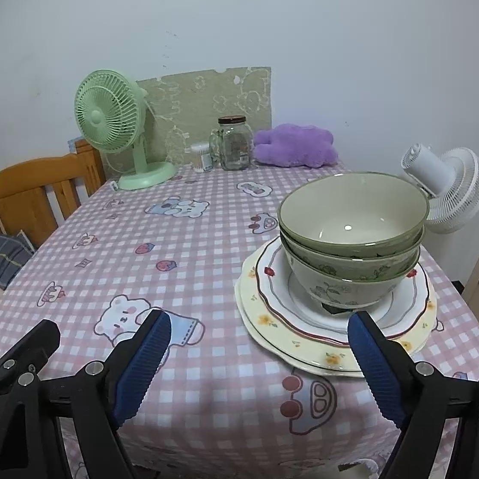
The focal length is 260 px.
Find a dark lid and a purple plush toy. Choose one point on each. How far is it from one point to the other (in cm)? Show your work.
Dark lid: pixel (232, 120), depth ≈ 60.4 cm
Purple plush toy: pixel (295, 145), depth ≈ 65.4 cm
Difference across the image ≈ 16.9 cm
Depth difference = 65.4 − 60.4 = 5.0 cm
Total distance = √(difference across the image² + depth difference²) = √(16.9² + 5.0²) = 17.6 cm
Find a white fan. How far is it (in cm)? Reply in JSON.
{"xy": [449, 190], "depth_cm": 59.2}
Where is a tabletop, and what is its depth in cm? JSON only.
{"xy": [197, 276], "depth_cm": 33.2}
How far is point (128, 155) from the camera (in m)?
0.73
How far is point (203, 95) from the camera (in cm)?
65.6
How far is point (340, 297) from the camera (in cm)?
18.9
